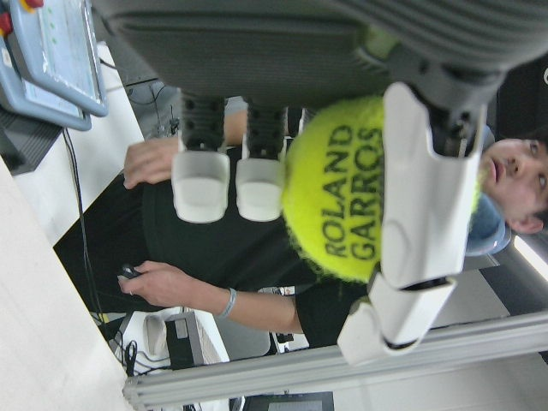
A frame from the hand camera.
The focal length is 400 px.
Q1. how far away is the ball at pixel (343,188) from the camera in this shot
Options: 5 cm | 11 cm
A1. 11 cm

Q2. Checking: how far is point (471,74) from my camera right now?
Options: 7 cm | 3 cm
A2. 7 cm

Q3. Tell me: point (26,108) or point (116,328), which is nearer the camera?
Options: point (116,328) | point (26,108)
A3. point (26,108)

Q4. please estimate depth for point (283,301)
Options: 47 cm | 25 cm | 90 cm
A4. 90 cm

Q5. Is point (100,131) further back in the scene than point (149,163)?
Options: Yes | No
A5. Yes

